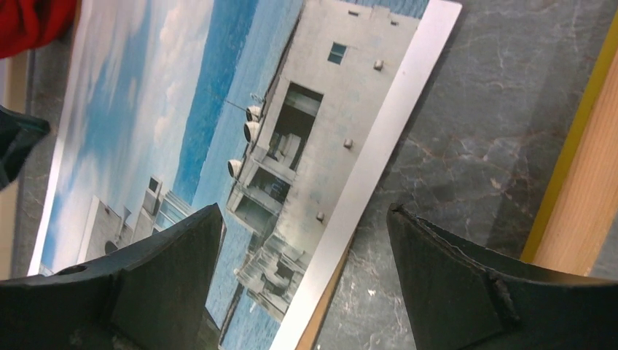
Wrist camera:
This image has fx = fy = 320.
1. which one is more distant the surface at <426, 98> or the surface at <92, 273>
the surface at <426, 98>
2. I want the one farther from the camera, the surface at <433, 281> or the surface at <226, 322>.
the surface at <226, 322>
3. Estimate depth: the surface at <323, 187>.
161 mm
4. camera to the surface at <63, 64> distance pls
282 mm
5. From the camera, how far is the surface at <536, 122>?
121 mm
